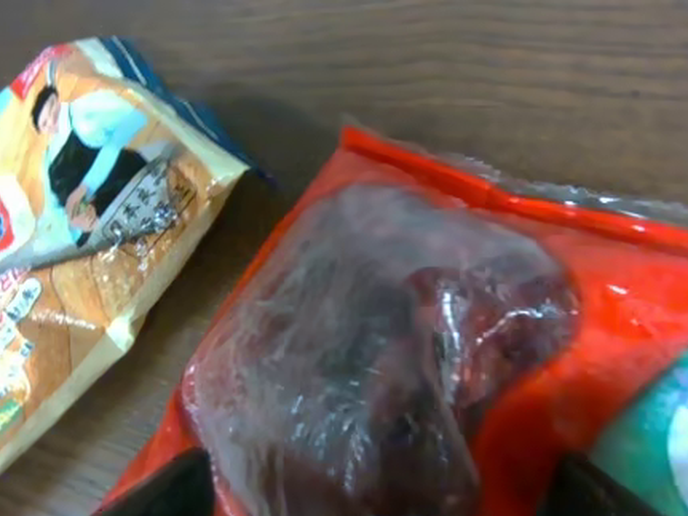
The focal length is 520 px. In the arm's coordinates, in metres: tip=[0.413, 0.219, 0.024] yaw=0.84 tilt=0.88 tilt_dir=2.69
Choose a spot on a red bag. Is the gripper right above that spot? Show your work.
Red bag: pixel (487, 344)
Spot straight below the gripper: (377, 475)
Offset right in the image ~ 0.023 m
Offset up in the image ~ 0.021 m
Image right, in the arm's axes = (cos(yaw), sin(yaw)) = (cos(0.84), sin(0.84)) = (0.667, 0.745)
Image up, in the arm's axes = (-sin(yaw), cos(yaw)) = (-0.745, 0.667)
Move = offset right * image right + offset up * image up = 0.023 * (0.667, 0.745) + 0.021 * (-0.745, 0.667) = (0.000, 0.031) m
Target = tip + move = (0.413, 0.219) + (0.000, 0.031) = (0.413, 0.250) m
Length of the move = sqrt(0.000**2 + 0.031**2) = 0.031 m
Lined up (within 0.02 m)? 0.031 >= 0.02, so no
